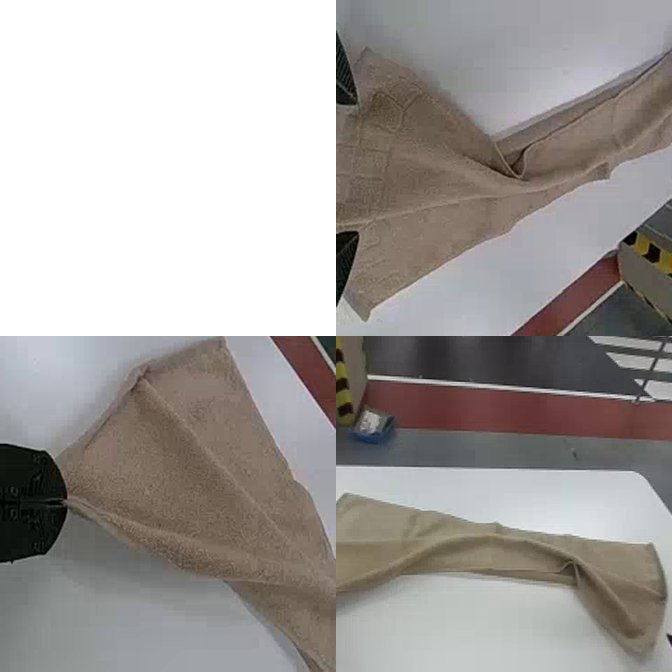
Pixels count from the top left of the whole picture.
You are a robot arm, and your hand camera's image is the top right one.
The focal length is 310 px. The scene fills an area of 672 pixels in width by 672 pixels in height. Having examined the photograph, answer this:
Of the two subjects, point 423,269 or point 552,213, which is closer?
point 423,269

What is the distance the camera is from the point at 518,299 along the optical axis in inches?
21.33

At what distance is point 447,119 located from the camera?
302mm

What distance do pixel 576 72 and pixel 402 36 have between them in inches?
8.58

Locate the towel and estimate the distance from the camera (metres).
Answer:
(416, 174), 0.305 metres

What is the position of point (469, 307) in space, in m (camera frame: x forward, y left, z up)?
(0.474, 0.055, -0.219)

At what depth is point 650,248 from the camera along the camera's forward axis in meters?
2.280

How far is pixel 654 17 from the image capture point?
418 mm

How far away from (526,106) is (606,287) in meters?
2.970

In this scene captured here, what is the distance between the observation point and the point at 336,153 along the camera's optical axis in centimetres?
25.8

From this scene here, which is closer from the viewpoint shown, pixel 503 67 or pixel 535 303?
pixel 503 67

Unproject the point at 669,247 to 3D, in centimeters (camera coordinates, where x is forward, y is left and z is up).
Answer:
(222.6, -113.9, -54.8)

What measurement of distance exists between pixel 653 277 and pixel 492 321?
2228 millimetres

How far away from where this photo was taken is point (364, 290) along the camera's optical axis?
13.19 inches

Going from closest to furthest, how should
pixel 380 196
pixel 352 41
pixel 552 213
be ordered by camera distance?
pixel 352 41 < pixel 380 196 < pixel 552 213

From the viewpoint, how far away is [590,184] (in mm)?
505

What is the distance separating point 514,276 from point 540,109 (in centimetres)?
28.1

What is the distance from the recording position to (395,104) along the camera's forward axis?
27.0 centimetres
